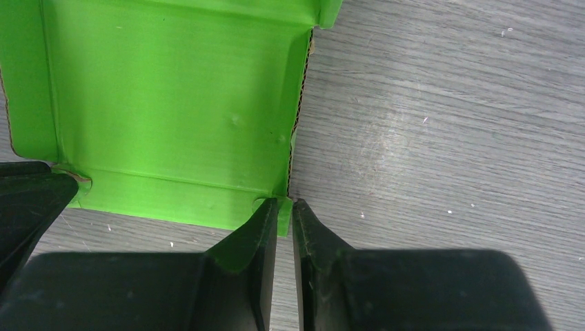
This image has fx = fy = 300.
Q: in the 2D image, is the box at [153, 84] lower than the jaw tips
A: No.
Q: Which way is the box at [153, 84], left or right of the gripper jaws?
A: Left.
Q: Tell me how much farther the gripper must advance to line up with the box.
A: 33 mm.
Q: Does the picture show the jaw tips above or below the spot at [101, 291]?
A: Above.
